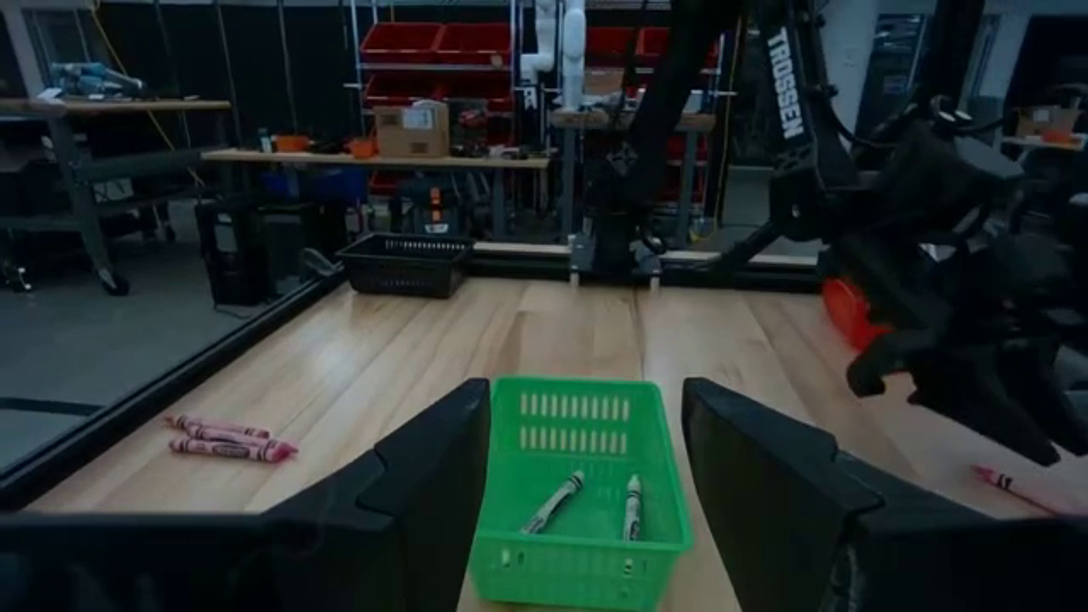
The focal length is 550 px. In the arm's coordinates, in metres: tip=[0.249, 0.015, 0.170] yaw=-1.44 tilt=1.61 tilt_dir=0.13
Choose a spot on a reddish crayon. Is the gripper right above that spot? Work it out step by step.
Reddish crayon: at (182, 422)
Going straight down, the gripper lands: below the image
Error right in the image ≈ -0.282 m
Error up in the image ≈ 0.266 m
Image right, in the arm's axes = (cos(yaw), sin(yaw)) = (cos(-1.44), sin(-1.44)) = (0.130, -0.991)
Image up, in the arm's axes = (-sin(yaw), cos(yaw)) = (0.991, 0.130)
Move = error right * image right + error up * image up = -0.282 * (0.130, -0.991) + 0.266 * (0.991, 0.130) = (0.227, 0.314) m
Goal = tip + move = (0.249, 0.015) + (0.227, 0.314) = (0.476, 0.329) m
Length of the move = sqrt(0.227^2 + 0.314^2) = 0.387 m
Lined up (within 0.02 m)? 0.387 >= 0.02, so no
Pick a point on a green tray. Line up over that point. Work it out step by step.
Green tray: at (572, 424)
Going straight down, the gripper lands: below the image
Error right in the image ≈ 0.009 m
Error up in the image ≈ 0.235 m
Image right, in the arm's axes = (cos(yaw), sin(yaw)) = (cos(-1.44), sin(-1.44)) = (0.130, -0.991)
Image up, in the arm's axes = (-sin(yaw), cos(yaw)) = (0.991, 0.130)
Move = error right * image right + error up * image up = 0.009 * (0.130, -0.991) + 0.235 * (0.991, 0.130) = (0.234, 0.022) m
Goal = tip + move = (0.249, 0.015) + (0.234, 0.022) = (0.483, 0.037) m
Length of the move = sqrt(0.234^2 + 0.022^2) = 0.235 m
Lined up before moving (within 0.02 m)? 0.235 >= 0.02, so no
